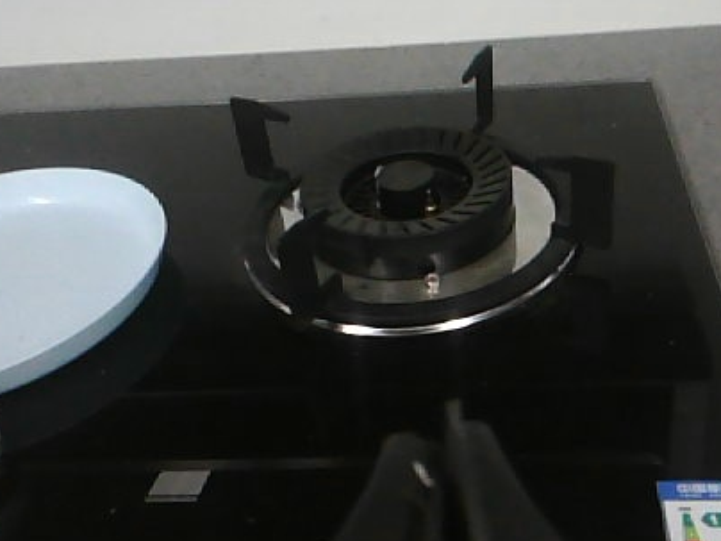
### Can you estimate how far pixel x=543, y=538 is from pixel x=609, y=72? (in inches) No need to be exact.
22 inches

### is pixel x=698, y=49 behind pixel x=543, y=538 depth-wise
yep

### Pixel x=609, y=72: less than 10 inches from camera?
nope

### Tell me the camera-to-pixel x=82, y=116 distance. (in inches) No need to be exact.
25 inches

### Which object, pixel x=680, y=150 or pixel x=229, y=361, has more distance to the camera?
pixel x=680, y=150

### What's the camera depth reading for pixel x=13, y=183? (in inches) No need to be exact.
21 inches

